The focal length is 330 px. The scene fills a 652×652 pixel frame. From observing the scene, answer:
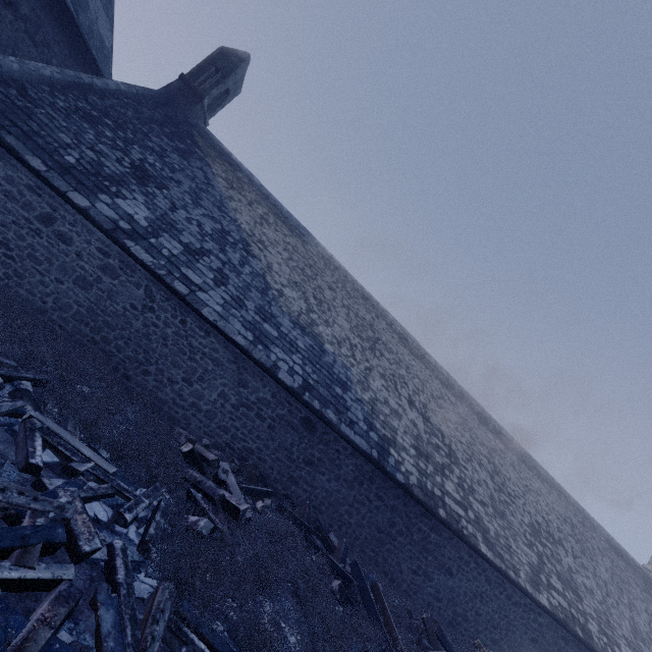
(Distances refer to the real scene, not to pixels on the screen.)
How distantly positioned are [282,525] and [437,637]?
5314 millimetres

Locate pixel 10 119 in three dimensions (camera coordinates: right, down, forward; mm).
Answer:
(-7598, -4971, 7855)

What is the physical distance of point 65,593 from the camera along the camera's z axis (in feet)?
9.78

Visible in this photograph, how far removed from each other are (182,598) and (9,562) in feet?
6.58

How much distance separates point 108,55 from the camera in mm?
13852

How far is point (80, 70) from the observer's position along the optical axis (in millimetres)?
12719

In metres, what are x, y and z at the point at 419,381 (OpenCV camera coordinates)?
(4.41, 2.63, 15.42)

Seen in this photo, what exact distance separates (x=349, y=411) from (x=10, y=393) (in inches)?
312

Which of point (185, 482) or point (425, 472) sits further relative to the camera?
point (425, 472)

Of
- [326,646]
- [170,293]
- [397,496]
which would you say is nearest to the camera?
[326,646]

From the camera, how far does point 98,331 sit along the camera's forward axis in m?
8.02

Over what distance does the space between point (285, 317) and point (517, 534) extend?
12857mm

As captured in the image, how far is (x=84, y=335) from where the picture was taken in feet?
26.0

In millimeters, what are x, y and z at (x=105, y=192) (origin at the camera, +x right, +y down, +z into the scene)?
(-5814, -3531, 8594)

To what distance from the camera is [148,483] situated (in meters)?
5.51

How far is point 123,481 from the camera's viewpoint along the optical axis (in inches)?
196

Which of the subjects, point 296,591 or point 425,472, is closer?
point 296,591

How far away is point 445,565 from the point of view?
10.7 m

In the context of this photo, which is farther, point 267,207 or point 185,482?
point 267,207

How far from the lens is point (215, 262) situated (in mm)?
10000

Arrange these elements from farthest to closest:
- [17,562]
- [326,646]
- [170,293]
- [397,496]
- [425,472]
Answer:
[425,472], [397,496], [170,293], [326,646], [17,562]

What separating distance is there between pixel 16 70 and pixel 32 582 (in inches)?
477

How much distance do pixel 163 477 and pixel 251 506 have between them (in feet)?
7.30
